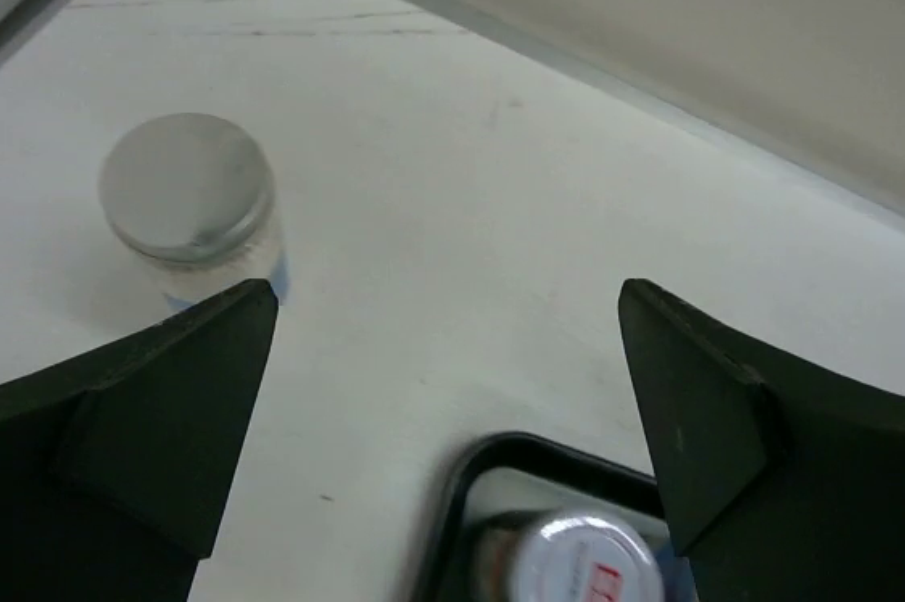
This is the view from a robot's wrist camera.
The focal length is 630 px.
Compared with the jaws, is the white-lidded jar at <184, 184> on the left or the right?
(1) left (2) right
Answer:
(1)
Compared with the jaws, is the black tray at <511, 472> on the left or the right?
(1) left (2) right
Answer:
(2)
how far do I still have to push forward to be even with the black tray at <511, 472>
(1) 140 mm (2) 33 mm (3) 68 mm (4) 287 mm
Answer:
(2)
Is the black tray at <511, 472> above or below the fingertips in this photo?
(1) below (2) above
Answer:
(1)
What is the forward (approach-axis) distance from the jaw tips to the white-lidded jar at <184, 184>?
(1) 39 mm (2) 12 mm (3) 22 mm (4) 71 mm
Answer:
(4)
